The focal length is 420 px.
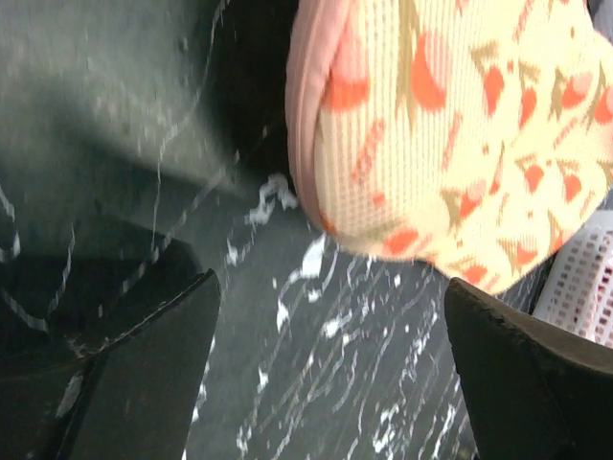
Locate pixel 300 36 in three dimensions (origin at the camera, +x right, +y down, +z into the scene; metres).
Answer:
(-0.001, -0.051, 0.109)

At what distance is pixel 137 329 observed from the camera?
0.314ft

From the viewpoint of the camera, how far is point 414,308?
11.01 inches

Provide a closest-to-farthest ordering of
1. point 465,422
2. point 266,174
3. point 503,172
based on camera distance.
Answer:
point 266,174
point 503,172
point 465,422

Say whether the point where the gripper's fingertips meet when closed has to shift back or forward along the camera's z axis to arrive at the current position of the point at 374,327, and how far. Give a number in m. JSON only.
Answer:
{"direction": "forward", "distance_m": 0.103}

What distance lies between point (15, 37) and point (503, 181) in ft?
0.765

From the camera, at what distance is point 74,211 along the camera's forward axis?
0.398ft

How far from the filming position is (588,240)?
44.4 centimetres

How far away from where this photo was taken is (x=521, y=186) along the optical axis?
0.834 ft

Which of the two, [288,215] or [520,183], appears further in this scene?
[520,183]

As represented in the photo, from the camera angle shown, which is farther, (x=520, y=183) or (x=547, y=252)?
(x=547, y=252)

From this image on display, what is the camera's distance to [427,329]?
1.000 feet

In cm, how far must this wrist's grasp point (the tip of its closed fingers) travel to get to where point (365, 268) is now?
8.1

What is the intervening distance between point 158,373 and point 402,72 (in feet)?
0.352

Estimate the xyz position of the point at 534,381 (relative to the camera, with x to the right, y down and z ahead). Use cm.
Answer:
(4.4, 3.0, 7.7)

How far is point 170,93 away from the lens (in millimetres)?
128

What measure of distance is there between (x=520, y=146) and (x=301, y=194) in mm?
158

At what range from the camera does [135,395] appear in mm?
92

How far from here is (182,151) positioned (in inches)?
5.38

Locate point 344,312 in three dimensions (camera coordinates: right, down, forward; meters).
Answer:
(0.021, 0.045, 0.226)

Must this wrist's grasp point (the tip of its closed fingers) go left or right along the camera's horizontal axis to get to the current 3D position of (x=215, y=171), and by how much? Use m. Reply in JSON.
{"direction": "left", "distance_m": 0.040}

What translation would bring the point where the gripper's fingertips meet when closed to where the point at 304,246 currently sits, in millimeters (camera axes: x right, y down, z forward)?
(-9, -13, 39)

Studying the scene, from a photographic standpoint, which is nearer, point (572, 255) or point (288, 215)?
point (288, 215)

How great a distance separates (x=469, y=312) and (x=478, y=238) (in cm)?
14.0

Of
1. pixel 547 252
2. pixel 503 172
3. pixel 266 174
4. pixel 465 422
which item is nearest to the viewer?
pixel 266 174

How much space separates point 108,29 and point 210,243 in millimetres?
74
